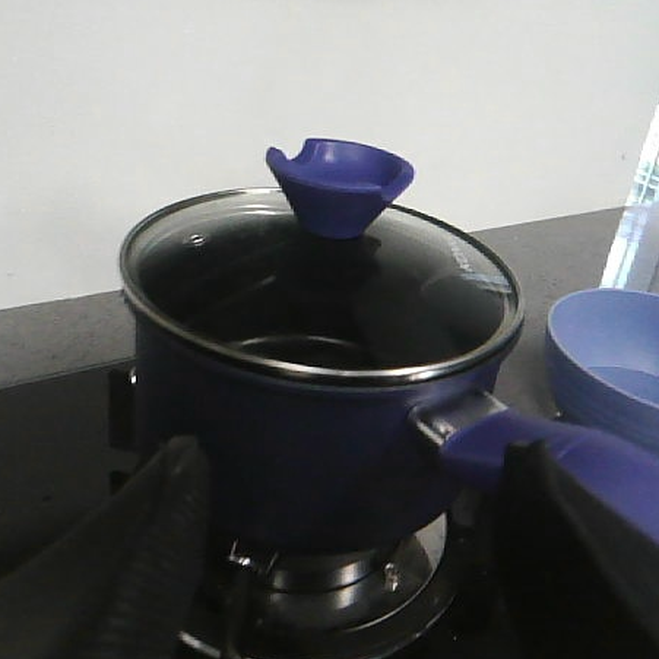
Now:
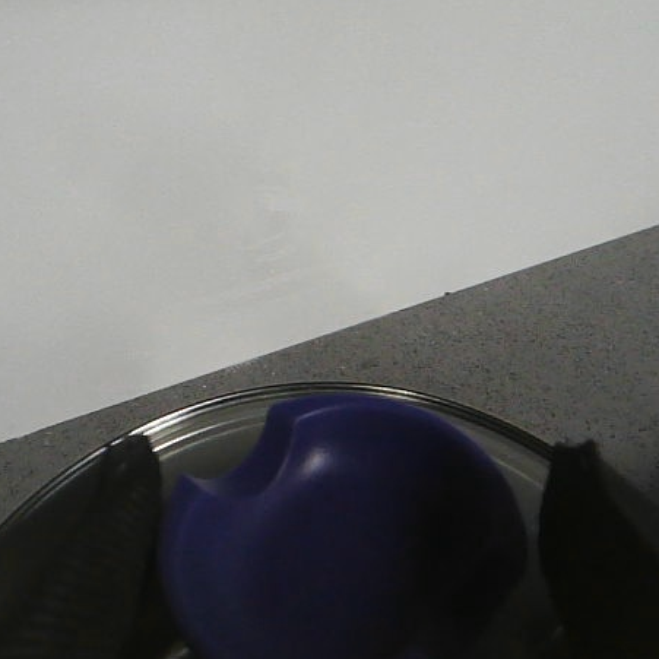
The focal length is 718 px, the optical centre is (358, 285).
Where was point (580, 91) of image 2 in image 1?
[492, 101]
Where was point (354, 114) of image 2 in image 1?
[331, 91]
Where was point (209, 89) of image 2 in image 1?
[236, 58]
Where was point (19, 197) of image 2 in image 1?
[106, 113]
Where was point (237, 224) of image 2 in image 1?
[243, 159]
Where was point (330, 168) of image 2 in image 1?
[311, 129]
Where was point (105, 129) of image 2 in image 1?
[167, 74]
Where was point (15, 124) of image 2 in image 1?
[112, 62]
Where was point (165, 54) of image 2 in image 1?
[212, 30]
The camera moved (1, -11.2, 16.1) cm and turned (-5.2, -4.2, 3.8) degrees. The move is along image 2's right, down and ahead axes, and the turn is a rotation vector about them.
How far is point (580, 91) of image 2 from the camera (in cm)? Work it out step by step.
Match in image 1: (492, 101)
Lens distortion: small
Without the rotation = (492, 101) rotated by (5.2, 4.2, -3.8) degrees = (537, 15)
Disparity in y = 15 − 91 = -76 px
Pixels from centre = 15 − 285 = -270 px
Depth = (focal length × move down − pixels from centre × move ahead) / disparity = (718 × (-11.2) − (-270) × 16.1) / (-76) = (-8041.6 − (-4347)) / (-76) = -3694.6 / (-76) = 48.6 cm
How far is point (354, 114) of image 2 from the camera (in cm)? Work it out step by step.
Match in image 1: (331, 91)
Lens distortion: small
Without the rotation = (331, 91) rotated by (5.2, 4.2, -3.8) degrees = (368, 20)
Disparity in y = 20 − 114 = -94 px
Pixels from centre = 20 − 285 = -265 px
Depth = (focal length × move down − pixels from centre × move ahead) / disparity = (718 × (-11.2) − (-265) × 16.1) / (-94) = (-8041.6 − (-4266.5)) / (-94) = -3775.1 / (-94) = 40.2 cm
